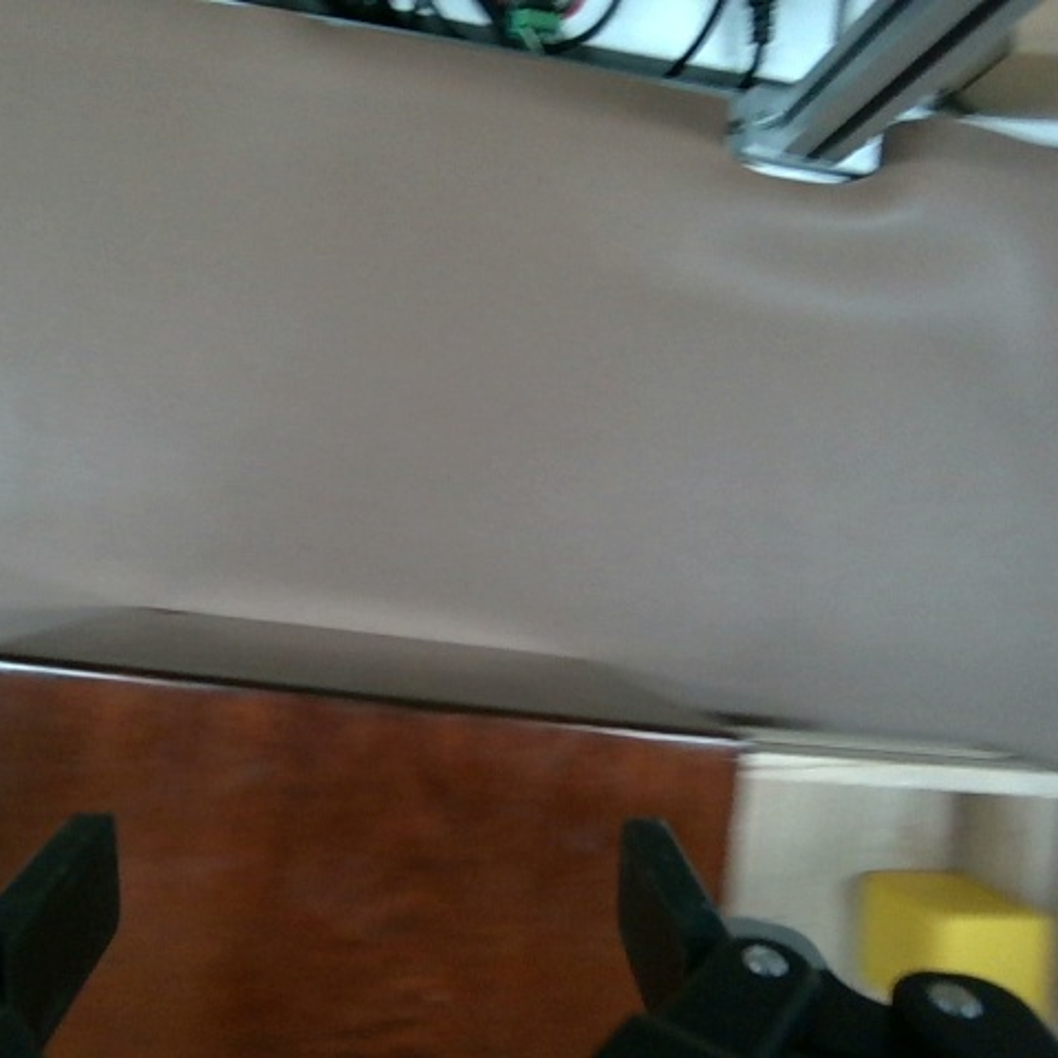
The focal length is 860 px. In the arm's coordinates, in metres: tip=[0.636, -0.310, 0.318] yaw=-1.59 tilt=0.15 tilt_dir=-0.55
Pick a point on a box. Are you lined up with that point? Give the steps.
Box: at (349, 816)
Going straight down, the gripper lands at: (364, 747)
Error right in the image ≈ -0.006 m
Error up in the image ≈ -0.022 m
Image right, in the arm's axes = (cos(yaw), sin(yaw)) = (cos(-1.59), sin(-1.59)) = (-0.019, -1.000)
Image up, in the arm's axes = (-sin(yaw), cos(yaw)) = (1.000, -0.019)
Move = error right × image right + error up × image up = -0.006 × (-0.019, -1.000) + (-0.022) × (1.000, -0.019) = (-0.022, 0.006) m
New position = tip + move = (0.636, -0.310) + (-0.022, 0.006) = (0.614, -0.304) m
Distance to move = √((-0.022)² + 0.006²) = 0.023 m
Lined up (within 0.02 m)? 0.023 ≥ 0.02, so no
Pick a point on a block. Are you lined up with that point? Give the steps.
Block: at (953, 937)
Going straight down, the gripper lands at: (364, 747)
Error right in the image ≈ 0.244 m
Error up in the image ≈ -0.101 m
Image right, in the arm's axes = (cos(yaw), sin(yaw)) = (cos(-1.59), sin(-1.59)) = (-0.019, -1.000)
Image up, in the arm's axes = (-sin(yaw), cos(yaw)) = (1.000, -0.019)
Move = error right × image right + error up × image up = 0.244 × (-0.019, -1.000) + (-0.101) × (1.000, -0.019) = (-0.106, -0.242) m
New position = tip + move = (0.636, -0.310) + (-0.106, -0.242) = (0.530, -0.552) m
Distance to move = √((-0.106)² + (-0.242)²) = 0.264 m
Lined up (within 0.02 m)? 0.264 ≥ 0.02, so no
